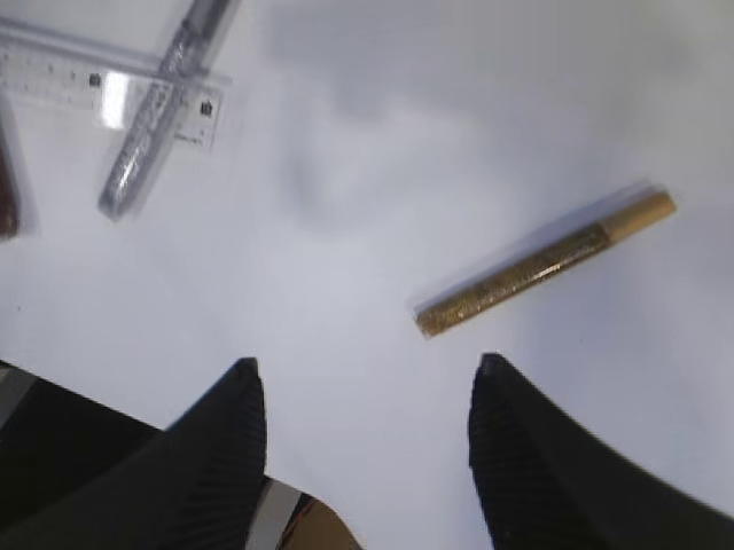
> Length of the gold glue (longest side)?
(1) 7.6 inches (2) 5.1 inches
2
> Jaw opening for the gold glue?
0.5 inches
